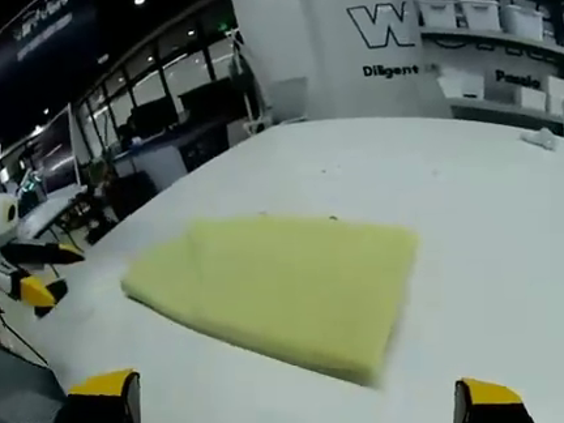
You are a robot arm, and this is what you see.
I'm trying to tell which is farther from the camera, the point at x=441, y=158 or the point at x=366, y=315.
The point at x=441, y=158.
I'm trying to tell which is farther from the camera, the point at x=453, y=391 or the point at x=89, y=372.
The point at x=89, y=372.
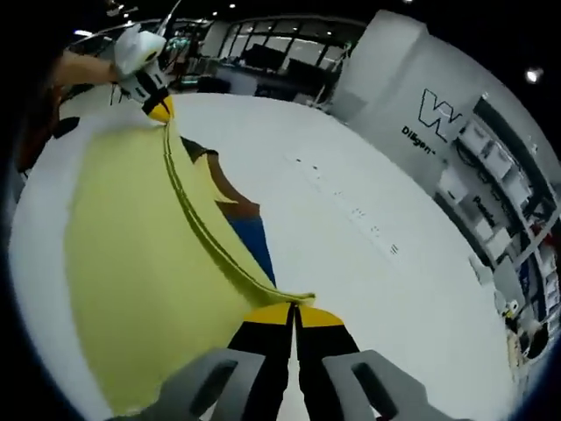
I'm trying to tell which is farther from the camera, the point at x=316, y=147 or the point at x=154, y=253.
The point at x=316, y=147.
I'm trying to tell which is farther from the camera, the point at x=273, y=87 or the point at x=135, y=225.
The point at x=273, y=87.
